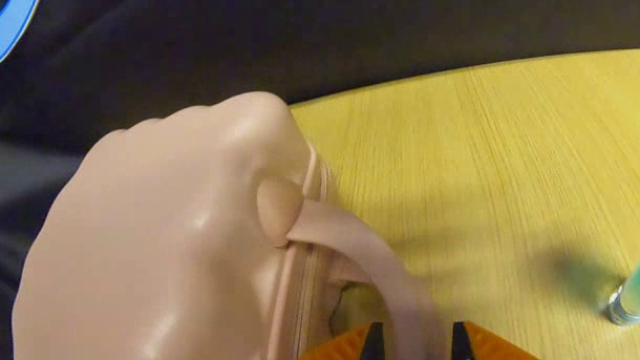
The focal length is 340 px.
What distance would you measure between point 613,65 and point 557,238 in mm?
261

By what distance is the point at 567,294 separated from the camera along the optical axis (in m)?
0.157

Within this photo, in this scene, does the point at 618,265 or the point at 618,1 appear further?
the point at 618,1

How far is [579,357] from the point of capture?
0.417 feet

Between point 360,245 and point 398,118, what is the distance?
0.694ft

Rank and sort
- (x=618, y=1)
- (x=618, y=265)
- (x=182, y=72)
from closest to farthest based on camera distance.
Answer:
(x=618, y=265), (x=618, y=1), (x=182, y=72)

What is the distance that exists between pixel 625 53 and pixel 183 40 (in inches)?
21.05

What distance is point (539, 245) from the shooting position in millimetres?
188

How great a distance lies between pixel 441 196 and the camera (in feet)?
0.808

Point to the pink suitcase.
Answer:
[157,283]

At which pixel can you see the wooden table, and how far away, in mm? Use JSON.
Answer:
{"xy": [525, 147], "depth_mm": 240}

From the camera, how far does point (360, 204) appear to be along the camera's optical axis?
272 mm

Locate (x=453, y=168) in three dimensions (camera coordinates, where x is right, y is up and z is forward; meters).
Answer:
(0.108, 0.011, 0.257)

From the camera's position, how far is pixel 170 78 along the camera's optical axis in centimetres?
39.6

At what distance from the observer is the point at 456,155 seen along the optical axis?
264 millimetres

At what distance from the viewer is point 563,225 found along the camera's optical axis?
0.188 m

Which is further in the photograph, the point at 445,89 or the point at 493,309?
the point at 445,89

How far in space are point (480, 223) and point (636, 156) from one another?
0.514 feet

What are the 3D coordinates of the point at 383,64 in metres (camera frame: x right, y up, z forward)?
(0.066, 0.148, 0.352)
